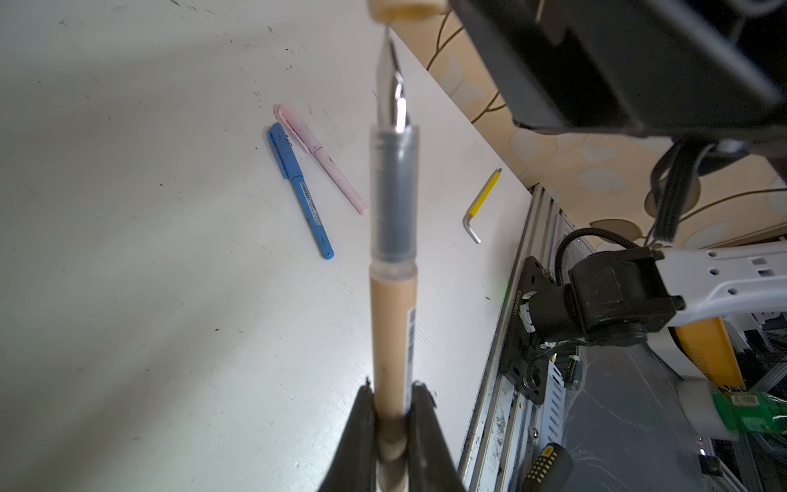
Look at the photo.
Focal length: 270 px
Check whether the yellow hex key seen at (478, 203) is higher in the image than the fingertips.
Yes.
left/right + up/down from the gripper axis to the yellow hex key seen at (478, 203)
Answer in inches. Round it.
Move the gripper 5 in right and 2 in down.
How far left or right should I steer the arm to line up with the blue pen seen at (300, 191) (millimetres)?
I'd say 85 mm left.
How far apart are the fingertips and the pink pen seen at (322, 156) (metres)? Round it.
0.25 m.
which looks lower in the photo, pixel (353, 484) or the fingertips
Pixel (353, 484) is lower in the photo.
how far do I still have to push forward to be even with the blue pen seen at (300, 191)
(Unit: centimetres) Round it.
It's 19 cm.
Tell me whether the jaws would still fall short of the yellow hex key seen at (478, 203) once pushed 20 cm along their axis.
Yes
